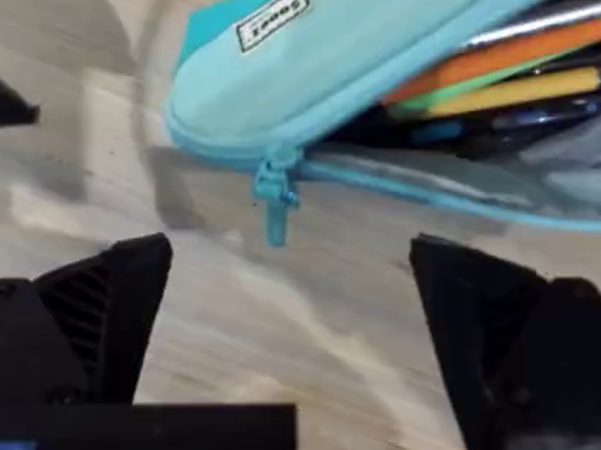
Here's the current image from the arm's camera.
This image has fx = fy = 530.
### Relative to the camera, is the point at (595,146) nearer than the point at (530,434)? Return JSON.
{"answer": false}

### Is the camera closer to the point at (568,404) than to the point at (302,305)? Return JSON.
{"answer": true}

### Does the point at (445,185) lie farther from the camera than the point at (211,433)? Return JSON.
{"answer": true}

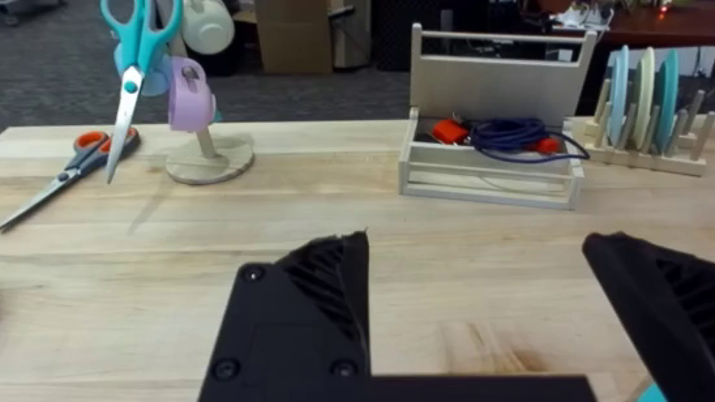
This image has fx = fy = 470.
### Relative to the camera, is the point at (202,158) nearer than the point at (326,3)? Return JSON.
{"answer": true}

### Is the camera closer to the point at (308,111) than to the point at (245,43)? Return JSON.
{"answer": true}

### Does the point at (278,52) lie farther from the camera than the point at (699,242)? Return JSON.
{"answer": true}

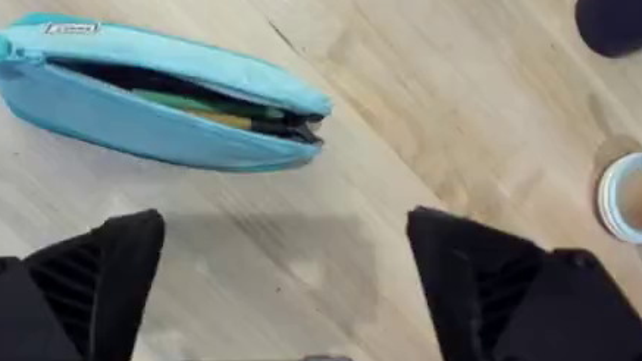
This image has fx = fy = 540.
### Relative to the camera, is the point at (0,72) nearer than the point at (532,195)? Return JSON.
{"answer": true}

